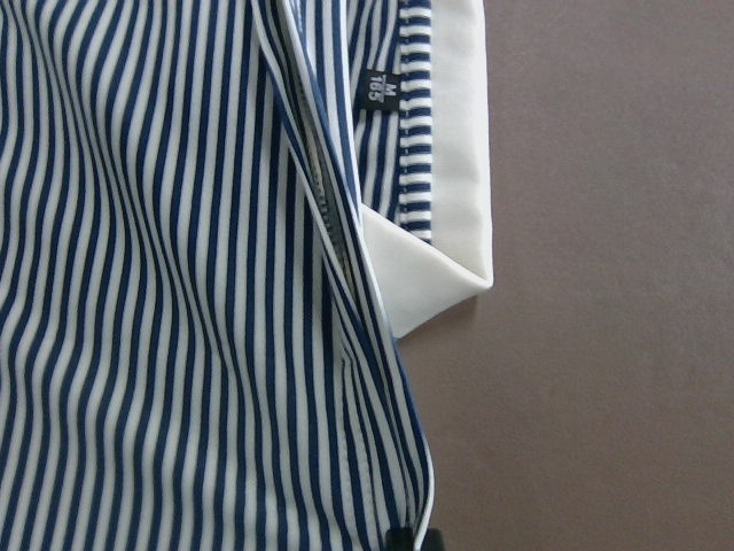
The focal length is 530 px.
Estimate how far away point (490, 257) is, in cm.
17.3
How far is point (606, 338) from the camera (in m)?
0.177
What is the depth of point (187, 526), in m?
0.162
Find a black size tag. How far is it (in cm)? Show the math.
Location: (379, 91)
Endpoints: (358, 88), (400, 92)
Apparent size = sqrt((400 - 358)^2 + (92 - 88)^2) = 42 px
Physical size: about 1.5 cm
Distance = focal length * physical size / apparent size = 530 * 1.5 / 42 = 18.9 cm
